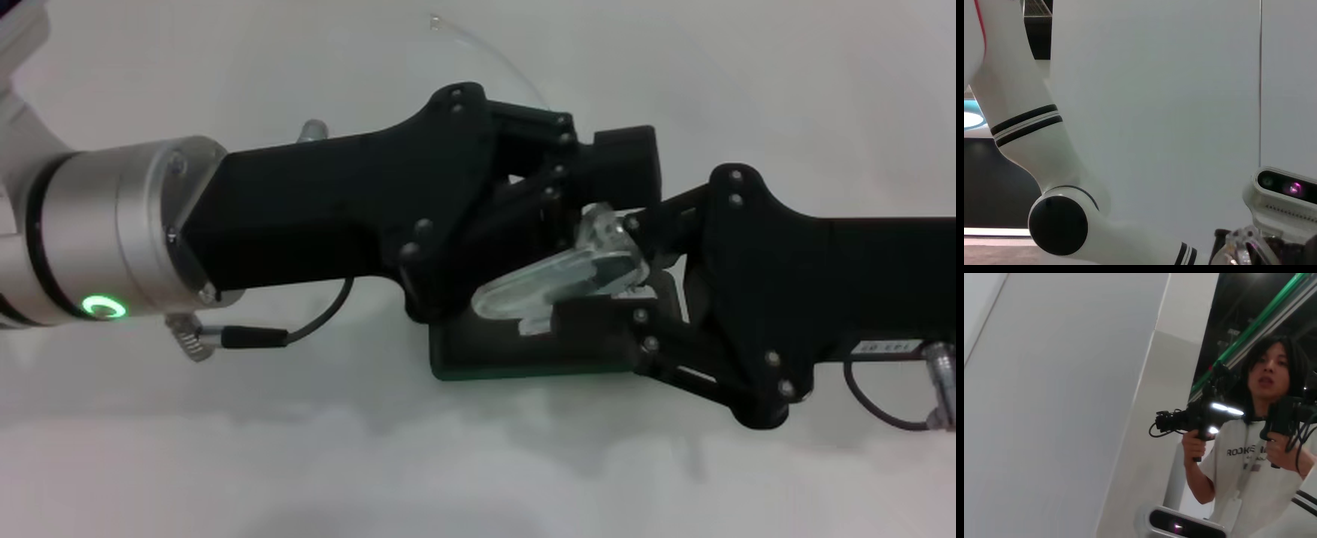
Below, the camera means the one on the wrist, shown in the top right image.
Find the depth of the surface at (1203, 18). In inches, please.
32in.

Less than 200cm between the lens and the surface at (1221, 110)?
Yes.

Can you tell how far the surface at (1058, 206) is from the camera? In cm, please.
43cm.

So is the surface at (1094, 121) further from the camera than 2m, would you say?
No.

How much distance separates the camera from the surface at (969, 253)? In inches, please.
157in.

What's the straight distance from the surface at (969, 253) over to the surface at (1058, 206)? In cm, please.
399cm.

